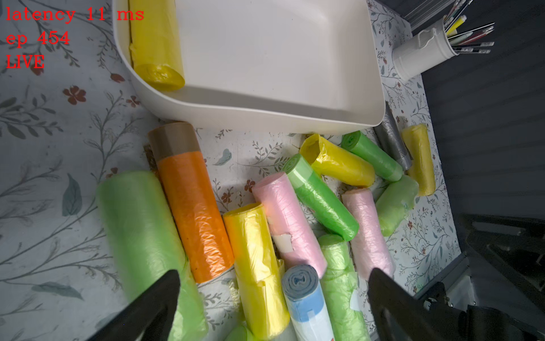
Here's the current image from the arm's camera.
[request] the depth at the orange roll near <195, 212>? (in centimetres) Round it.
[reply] roughly 18 cm
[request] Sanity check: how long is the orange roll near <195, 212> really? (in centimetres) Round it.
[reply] roughly 15 cm
